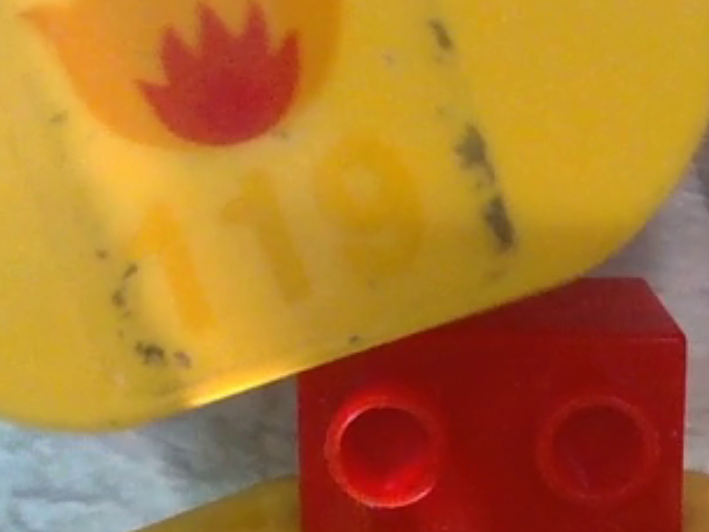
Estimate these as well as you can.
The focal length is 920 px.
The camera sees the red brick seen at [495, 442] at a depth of 74 millimetres.
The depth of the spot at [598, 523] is 75 millimetres.
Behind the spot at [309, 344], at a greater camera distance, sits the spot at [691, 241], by 26 millimetres.
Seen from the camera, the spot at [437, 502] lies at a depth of 76 millimetres.
